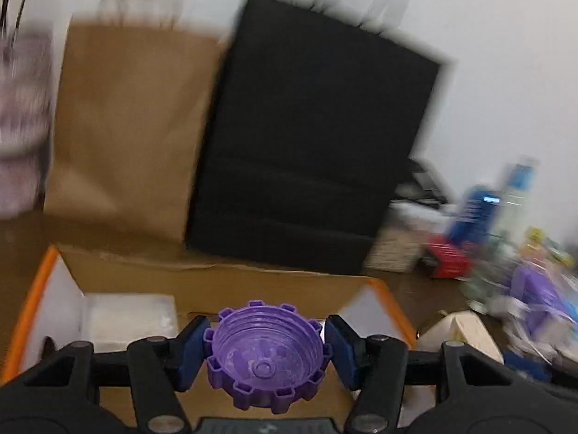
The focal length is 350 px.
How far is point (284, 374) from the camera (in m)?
0.13
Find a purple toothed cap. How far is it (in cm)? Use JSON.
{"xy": [269, 357], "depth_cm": 13.6}
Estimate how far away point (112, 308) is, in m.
0.27
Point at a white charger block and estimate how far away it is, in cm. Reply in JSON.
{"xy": [117, 318], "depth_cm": 26.7}
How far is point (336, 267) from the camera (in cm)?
49.7
